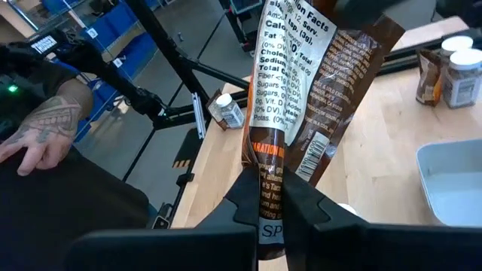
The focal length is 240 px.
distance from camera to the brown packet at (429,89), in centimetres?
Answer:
The range from the camera to the brown packet at (429,89) is 49.0 cm.
